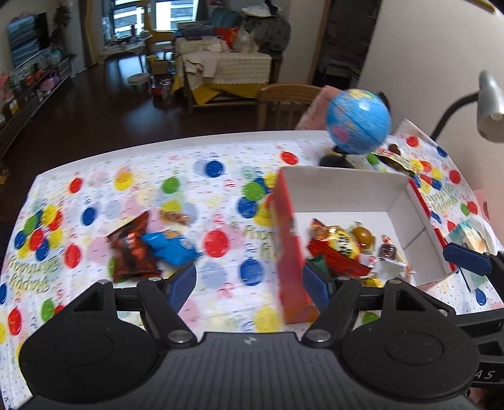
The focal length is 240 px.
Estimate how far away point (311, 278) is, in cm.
12.3
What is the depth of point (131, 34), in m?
2.55
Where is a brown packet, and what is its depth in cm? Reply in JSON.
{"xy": [131, 249], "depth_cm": 29.3}
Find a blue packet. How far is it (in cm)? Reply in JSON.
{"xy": [172, 248], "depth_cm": 31.7}
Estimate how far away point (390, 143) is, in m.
0.63
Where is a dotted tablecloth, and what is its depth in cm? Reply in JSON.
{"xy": [220, 196], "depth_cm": 43.4}
